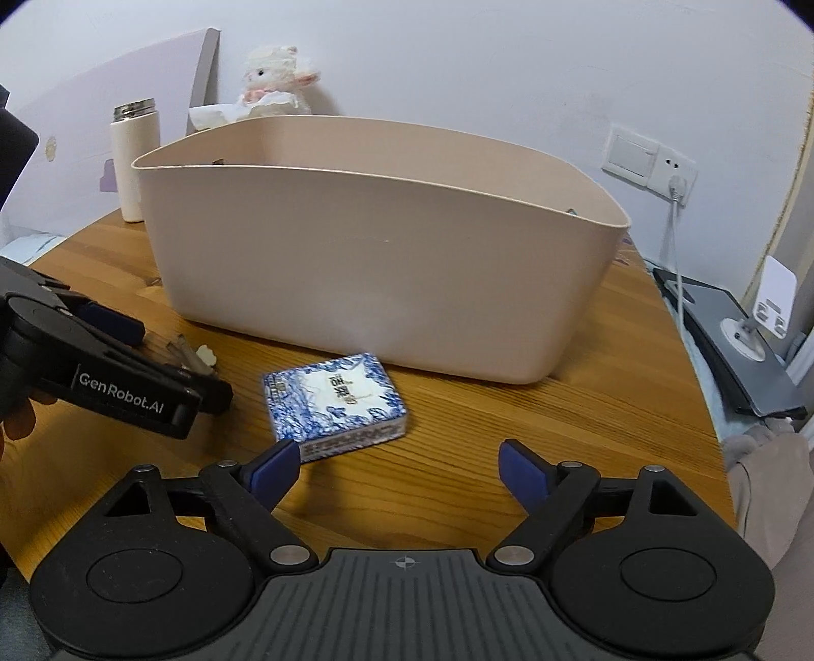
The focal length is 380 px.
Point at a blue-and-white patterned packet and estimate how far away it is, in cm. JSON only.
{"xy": [333, 397], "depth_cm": 18.4}
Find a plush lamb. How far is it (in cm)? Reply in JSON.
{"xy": [278, 77], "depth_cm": 48.4}
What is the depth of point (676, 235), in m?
0.536
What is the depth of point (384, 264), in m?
0.175
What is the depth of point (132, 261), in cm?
30.4
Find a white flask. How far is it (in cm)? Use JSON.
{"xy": [131, 154], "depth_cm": 31.3}
